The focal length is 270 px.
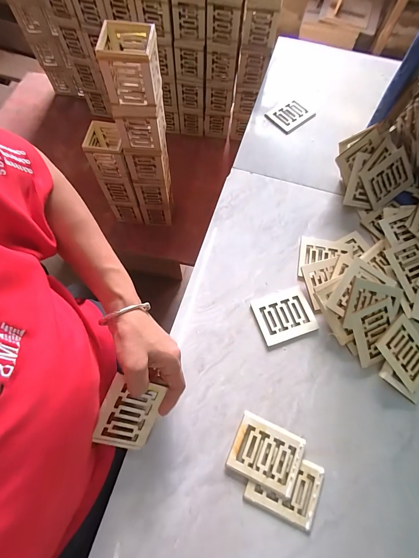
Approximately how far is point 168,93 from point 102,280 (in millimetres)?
640

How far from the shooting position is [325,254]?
0.436 meters

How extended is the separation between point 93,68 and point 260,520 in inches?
37.97

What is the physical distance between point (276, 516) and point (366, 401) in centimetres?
17.9

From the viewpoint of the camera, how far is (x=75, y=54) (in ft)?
2.254

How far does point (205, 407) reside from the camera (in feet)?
1.170

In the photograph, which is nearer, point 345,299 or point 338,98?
point 345,299

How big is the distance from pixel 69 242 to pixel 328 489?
0.417 metres

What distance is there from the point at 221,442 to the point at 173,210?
55.5cm

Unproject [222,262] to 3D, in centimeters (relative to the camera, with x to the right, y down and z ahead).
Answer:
(2.1, -2.6, 43.5)

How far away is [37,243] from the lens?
26.1 cm

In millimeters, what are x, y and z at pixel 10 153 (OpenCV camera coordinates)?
(-185, -117, 256)

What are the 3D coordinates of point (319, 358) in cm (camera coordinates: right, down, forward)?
(15.2, 11.1, 38.2)

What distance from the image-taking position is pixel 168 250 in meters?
0.706

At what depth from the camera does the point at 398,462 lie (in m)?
0.345

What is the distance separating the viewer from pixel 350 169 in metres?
0.444

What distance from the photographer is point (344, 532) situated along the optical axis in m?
0.314

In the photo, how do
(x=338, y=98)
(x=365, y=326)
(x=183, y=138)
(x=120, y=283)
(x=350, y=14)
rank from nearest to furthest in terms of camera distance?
(x=120, y=283) → (x=365, y=326) → (x=338, y=98) → (x=183, y=138) → (x=350, y=14)

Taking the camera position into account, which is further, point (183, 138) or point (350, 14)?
point (350, 14)

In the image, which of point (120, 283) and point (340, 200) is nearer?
point (120, 283)

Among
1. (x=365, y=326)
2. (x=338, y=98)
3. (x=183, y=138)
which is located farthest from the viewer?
(x=183, y=138)

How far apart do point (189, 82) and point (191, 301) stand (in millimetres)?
592

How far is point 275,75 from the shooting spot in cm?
56.1
